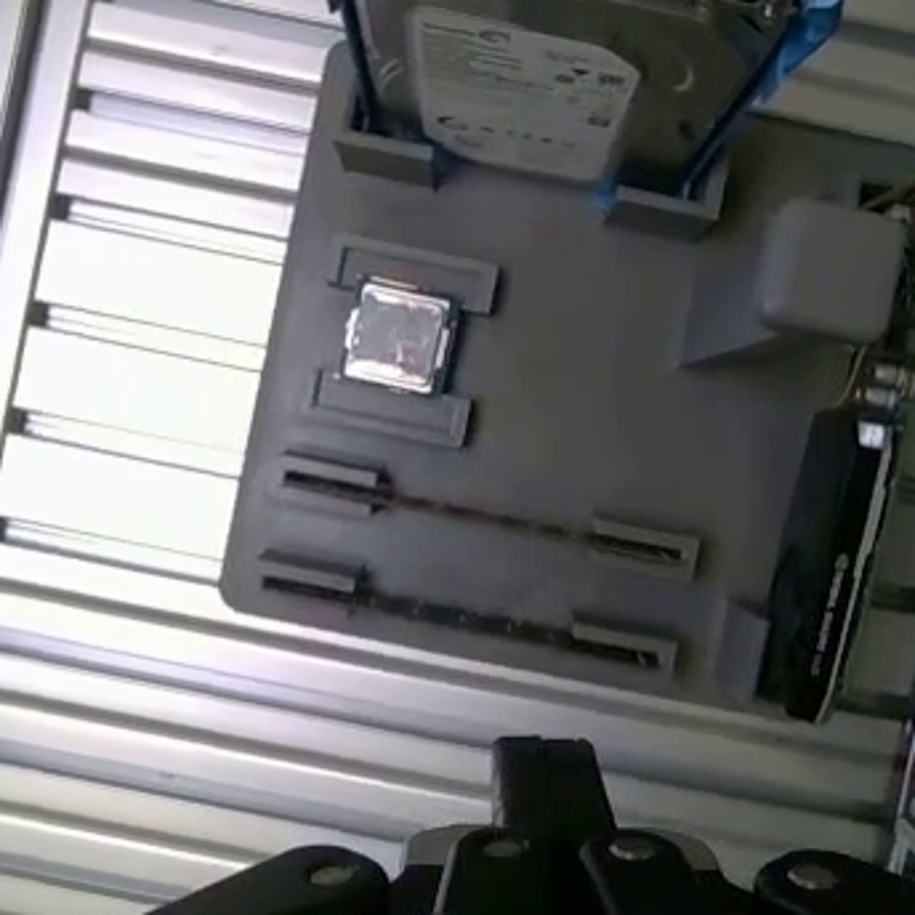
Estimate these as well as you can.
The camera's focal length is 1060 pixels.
[request] After a left-right flip of the picture, where would the hard drive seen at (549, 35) sit relative to the processor chip seen at (400, 331): left or right?
[reply] left
[request] If the robot pushed the processor chip seen at (400, 331) sideways toward the hard drive, would it push to the right or left, as seen by the camera?
[reply] right
